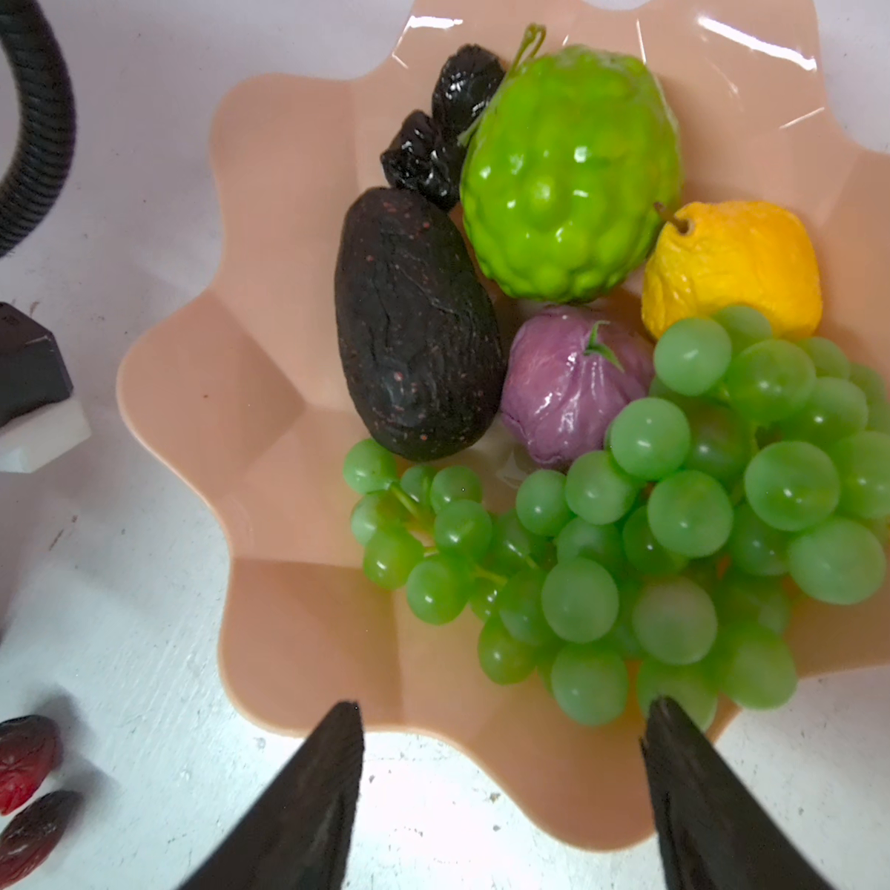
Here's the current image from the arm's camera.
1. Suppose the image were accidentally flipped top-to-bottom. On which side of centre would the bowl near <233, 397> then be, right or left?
left
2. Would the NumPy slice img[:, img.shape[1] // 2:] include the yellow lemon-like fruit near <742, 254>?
yes
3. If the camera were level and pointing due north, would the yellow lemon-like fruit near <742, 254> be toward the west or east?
east
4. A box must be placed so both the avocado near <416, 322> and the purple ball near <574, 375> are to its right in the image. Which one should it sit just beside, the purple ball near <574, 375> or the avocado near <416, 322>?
the avocado
